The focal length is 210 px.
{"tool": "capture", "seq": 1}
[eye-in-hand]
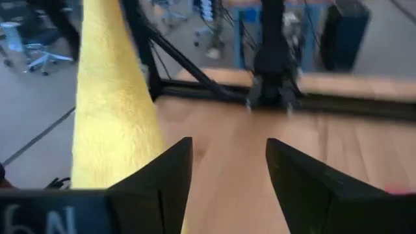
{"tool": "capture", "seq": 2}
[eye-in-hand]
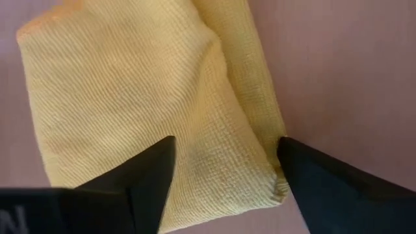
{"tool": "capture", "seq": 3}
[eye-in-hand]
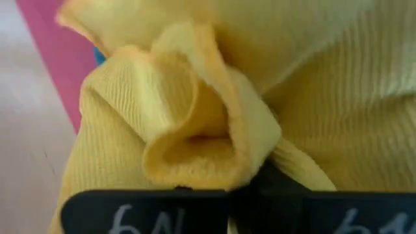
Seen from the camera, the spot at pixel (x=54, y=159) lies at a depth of 0.22 metres.
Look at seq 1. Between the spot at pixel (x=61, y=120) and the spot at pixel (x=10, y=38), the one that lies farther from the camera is the spot at pixel (x=10, y=38).
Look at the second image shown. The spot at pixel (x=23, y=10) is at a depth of 0.16 metres.
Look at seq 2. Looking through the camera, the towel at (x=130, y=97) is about 0.13 metres away.
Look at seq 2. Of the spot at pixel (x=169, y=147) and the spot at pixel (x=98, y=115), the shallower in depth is the spot at pixel (x=169, y=147).
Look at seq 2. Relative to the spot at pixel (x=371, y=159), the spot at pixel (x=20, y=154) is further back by 0.10 metres.
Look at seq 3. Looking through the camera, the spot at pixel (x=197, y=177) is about 0.07 metres away.
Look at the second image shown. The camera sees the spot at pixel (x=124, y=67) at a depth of 0.13 metres.
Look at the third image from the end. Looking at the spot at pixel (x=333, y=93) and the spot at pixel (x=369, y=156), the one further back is the spot at pixel (x=333, y=93).
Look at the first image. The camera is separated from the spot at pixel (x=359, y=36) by 2.04 metres.
